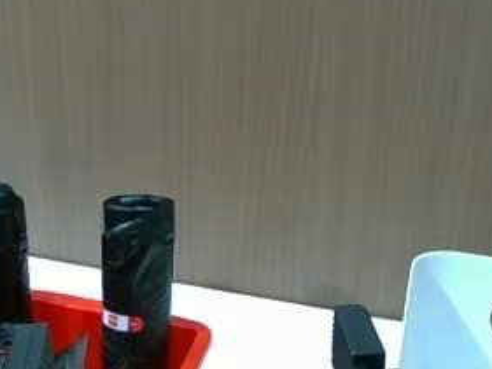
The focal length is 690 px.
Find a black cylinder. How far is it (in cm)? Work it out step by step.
Location: (139, 222)
Edges: (104, 317), (169, 320)
Size in the image = √((169 − 104)² + (320 − 317)²) = 65 px
Physical size ≈ 4.1 cm
Depth = focal length × physical size ÷ size in the image = 690 × 4.1 ÷ 65 = 43.5 cm
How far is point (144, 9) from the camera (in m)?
0.585
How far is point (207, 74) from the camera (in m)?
0.586
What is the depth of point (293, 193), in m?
0.595
